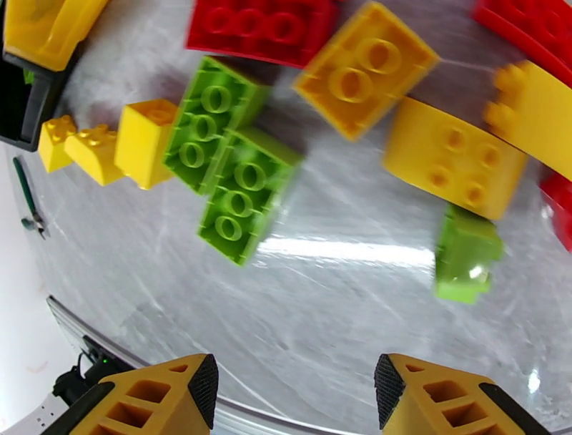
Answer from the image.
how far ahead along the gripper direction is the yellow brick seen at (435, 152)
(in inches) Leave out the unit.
1.8
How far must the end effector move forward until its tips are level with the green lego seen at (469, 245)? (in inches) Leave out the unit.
1.0
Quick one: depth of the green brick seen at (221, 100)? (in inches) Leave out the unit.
5.2
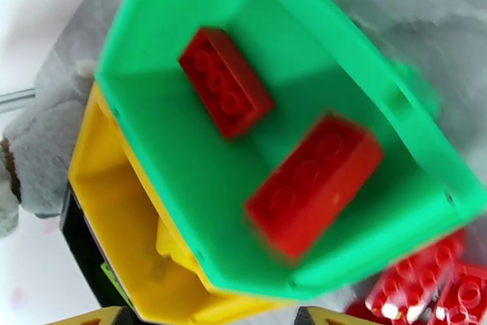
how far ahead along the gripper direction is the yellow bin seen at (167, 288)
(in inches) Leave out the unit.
4.7
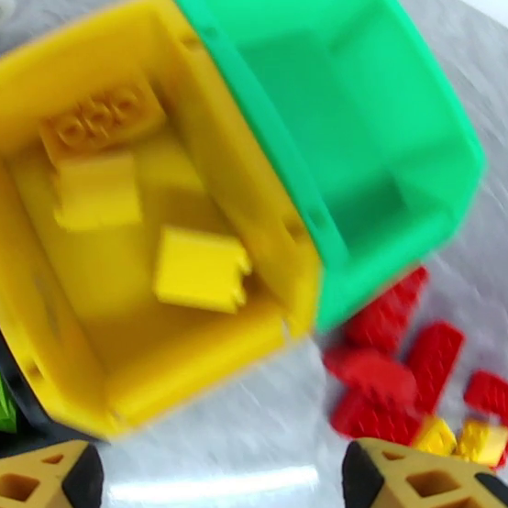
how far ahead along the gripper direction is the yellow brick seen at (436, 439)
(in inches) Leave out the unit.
3.5
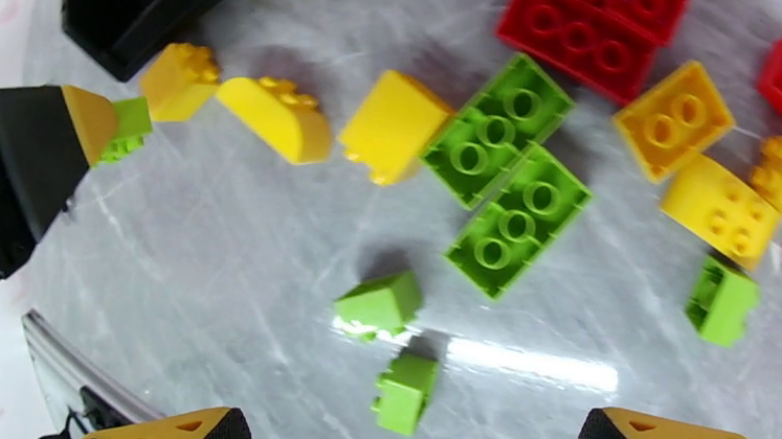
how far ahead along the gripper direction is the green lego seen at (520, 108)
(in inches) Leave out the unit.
4.8
